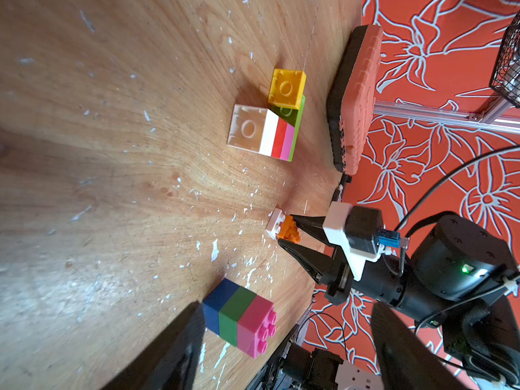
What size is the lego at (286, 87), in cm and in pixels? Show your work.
Physical size ~ 3.4 cm
Edges: (283, 107), (290, 70)
Size in the image = sqrt((290 - 283)**2 + (107 - 70)**2) = 38 px
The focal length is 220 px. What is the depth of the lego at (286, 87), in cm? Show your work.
Distance from the camera = focal length * physical size / size in the image = 220 * 3.4 / 38 = 19.7 cm
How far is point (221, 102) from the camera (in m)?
0.162
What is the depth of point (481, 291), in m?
0.228
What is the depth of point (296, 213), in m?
0.389
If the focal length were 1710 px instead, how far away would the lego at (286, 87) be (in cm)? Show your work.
Distance from the camera = focal length * physical size / size in the image = 1710 * 3.4 / 38 = 153.0 cm
